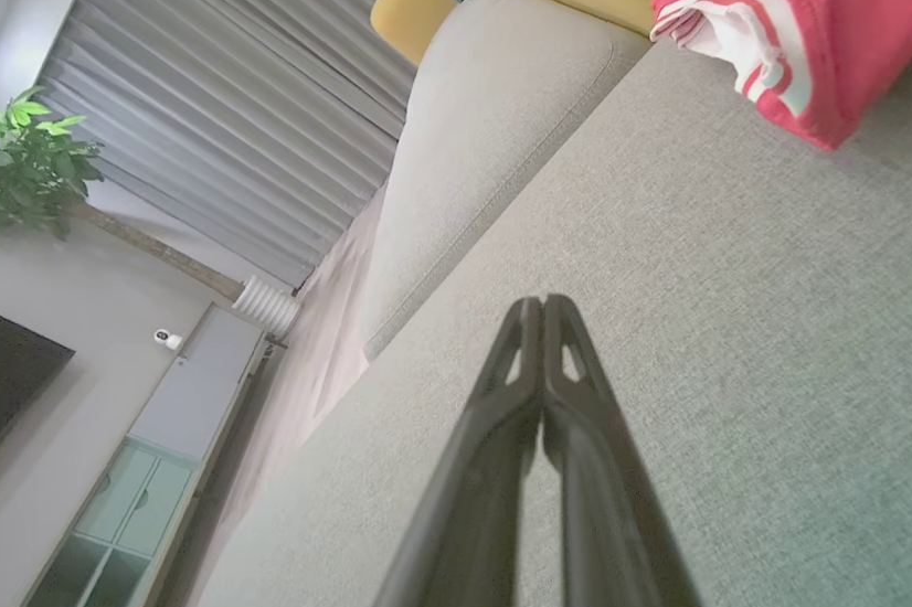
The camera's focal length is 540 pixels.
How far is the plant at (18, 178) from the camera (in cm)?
294.8
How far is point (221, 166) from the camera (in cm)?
379.2
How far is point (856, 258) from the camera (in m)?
0.170
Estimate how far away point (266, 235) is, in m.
4.091
